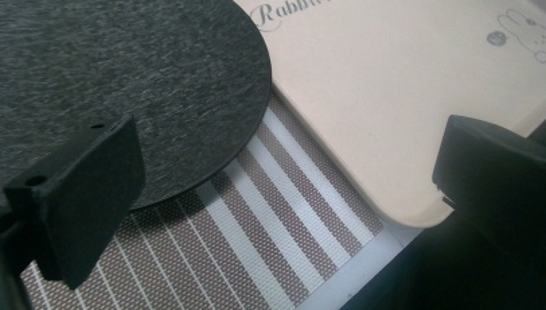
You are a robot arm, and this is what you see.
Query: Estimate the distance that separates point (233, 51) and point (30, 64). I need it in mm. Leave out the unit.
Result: 132
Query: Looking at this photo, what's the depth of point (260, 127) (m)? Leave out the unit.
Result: 0.21
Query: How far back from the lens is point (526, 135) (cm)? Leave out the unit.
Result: 24
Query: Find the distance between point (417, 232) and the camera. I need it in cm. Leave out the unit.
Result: 19
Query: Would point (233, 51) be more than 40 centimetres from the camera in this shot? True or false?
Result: false
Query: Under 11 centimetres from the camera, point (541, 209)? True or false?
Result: true
